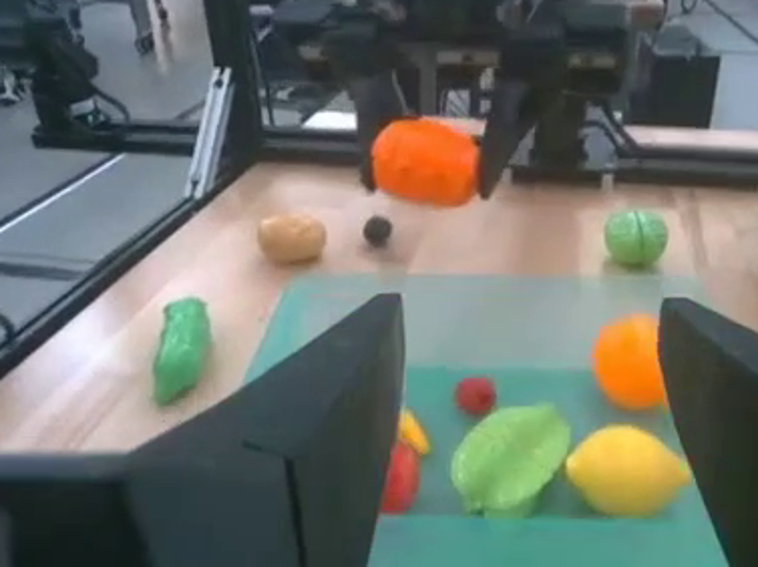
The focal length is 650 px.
From the camera's perspective, if the gripper moves sideways to knock the orange round fruit at pixel 626,360 aside, is the gripper side closest to the orange round fruit at pixel 626,360 its right or left?
[1] left [2] right
=> 2
Should I advise someone starting from the orange round fruit at pixel 626,360 to search to the right in the image for the small red berry at pixel 473,395?
[1] yes [2] no
=> 2
